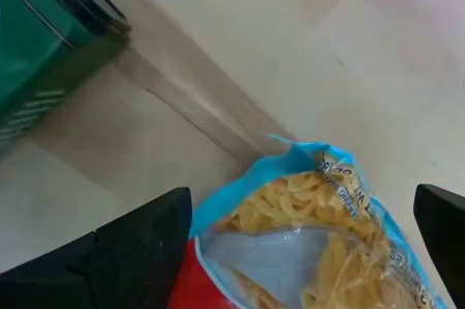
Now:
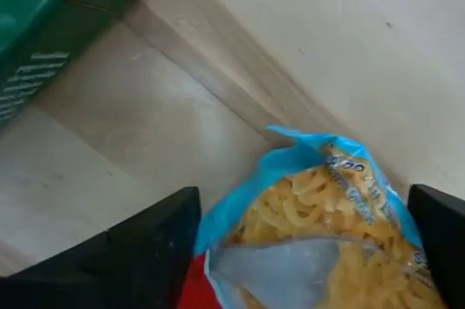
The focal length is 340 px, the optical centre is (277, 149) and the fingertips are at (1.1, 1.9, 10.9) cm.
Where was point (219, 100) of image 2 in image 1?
[195, 127]
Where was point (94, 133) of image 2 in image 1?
[83, 159]
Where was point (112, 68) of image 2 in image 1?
[101, 102]
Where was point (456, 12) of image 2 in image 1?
[395, 54]
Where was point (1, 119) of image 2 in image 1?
out of view
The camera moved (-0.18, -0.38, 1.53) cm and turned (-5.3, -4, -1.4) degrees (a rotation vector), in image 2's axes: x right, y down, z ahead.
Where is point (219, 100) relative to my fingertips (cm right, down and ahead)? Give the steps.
In image 1: (195, 127)
Lens distortion: small
Without the rotation = (195, 127) rotated by (5.3, 4, 1.4) degrees = (220, 94)
Parallax in y = 94 − 100 = -6 px, too small to triangulate
Depth by eye ≈ 10.4 cm
Right of the camera = (x − centre x) × depth / focal length = (219 − 277) × 10.4 / 340 = -1.8 cm
Down from the camera = (y − centre y) × depth / focal length = (100 − 149) × 10.4 / 340 = -1.5 cm
Offset = (right, down, depth) − fingertips = (-1.8, -1.5, 10.4) − (1.1, 1.9, 10.9) = (-2.9, -3.4, -0.5) cm
Is that point where the fingertips would close? no
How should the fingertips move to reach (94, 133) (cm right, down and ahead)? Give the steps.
In image 1: (83, 159)
Lens distortion: small
Without the rotation = (83, 159) rotated by (5.3, 4, 1.4) degrees = (113, 123)
Parallax in x = 113 − 94 = 19 px
Pixels from centre = 113 − 277 = -164 px
Depth = (focal length × move right − pixels from centre × move ahead) / parallax = (340 × (-0.18) − (-164) × 1.53) / 19 = (-61.2 − (-250.92)) / 19 = 189.72 / 19 = 10.0 cm
Right of the camera = (x − centre x) × depth / focal length = (94 − 277) × 10.0 / 340 = -5.4 cm
Down from the camera = (y − centre y) × depth / focal length = (133 − 149) × 10.0 / 340 = -0.5 cm
Offset = (right, down, depth) − fingertips = (-5.4, -0.5, 10.0) − (1.1, 1.9, 10.9) = (-6.5, -2.4, -0.9) cm
Is that point where the fingertips would close? no
